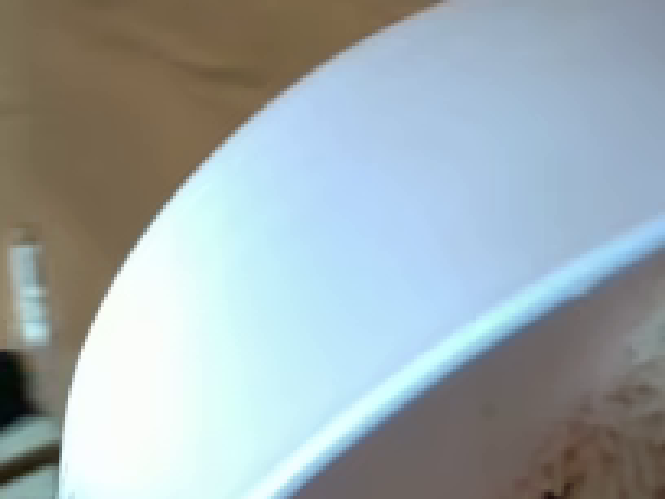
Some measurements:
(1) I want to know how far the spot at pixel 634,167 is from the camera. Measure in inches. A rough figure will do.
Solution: 3
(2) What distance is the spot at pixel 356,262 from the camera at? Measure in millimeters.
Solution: 75
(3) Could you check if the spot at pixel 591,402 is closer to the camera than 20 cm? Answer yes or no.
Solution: Yes.
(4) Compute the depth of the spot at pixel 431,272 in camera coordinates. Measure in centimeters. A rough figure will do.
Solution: 7
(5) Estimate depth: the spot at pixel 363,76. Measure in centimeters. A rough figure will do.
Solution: 10
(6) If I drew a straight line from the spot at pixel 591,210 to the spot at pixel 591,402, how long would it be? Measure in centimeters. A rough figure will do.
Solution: 8
